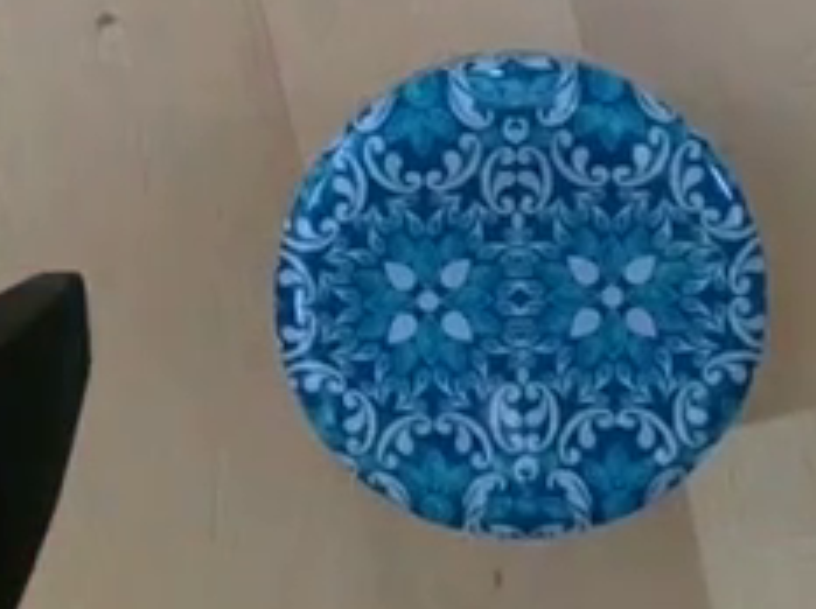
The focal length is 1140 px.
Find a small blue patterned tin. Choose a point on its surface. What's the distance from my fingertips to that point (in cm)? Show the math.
Where the fingertips would meet: at (506, 334), depth ≈ 10.9 cm
Small blue patterned tin: at (520, 274), depth ≈ 14.0 cm
Ahead = object depth − fingertip depth = 14.0 − 10.9 = 3.1 cm
Right of the fingertips ≈ 0.5 cm
Down from the fingertips ≈ -0.2 cm
Distance = √(ahead² + right² + down²) = √(3.1² + 0.5² + (-0.2)²) = 3.1 cm
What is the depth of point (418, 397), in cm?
13.9
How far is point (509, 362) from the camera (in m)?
0.140
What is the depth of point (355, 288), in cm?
14.0
